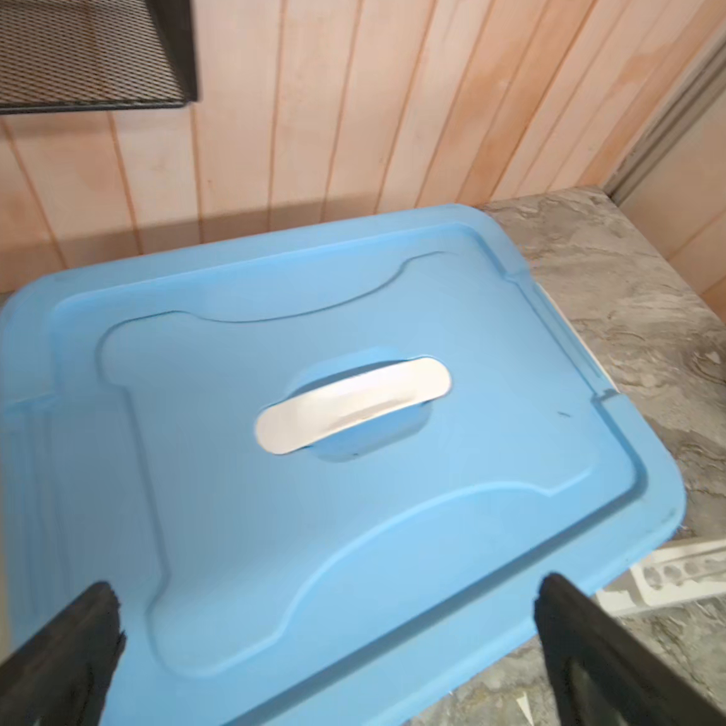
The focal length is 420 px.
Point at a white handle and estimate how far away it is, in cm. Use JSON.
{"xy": [360, 398], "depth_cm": 22.7}
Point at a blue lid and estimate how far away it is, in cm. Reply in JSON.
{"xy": [327, 577], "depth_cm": 18.5}
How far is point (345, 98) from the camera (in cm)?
41.2
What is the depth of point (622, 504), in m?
0.23
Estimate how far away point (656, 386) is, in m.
0.52
